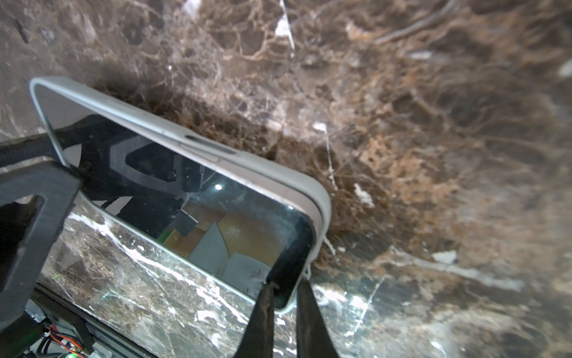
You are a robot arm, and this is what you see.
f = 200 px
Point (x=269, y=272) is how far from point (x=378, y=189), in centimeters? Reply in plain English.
They're about 5.6 cm apart.
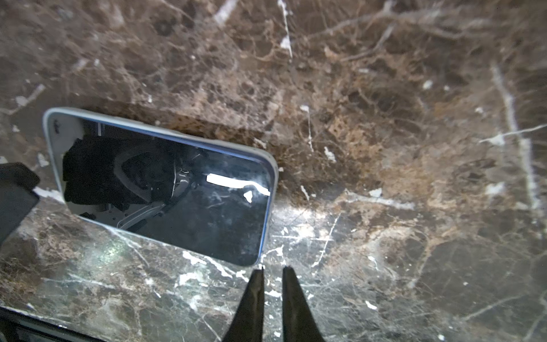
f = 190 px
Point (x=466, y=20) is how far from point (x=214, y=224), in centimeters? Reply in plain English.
They're about 16.3 cm apart.
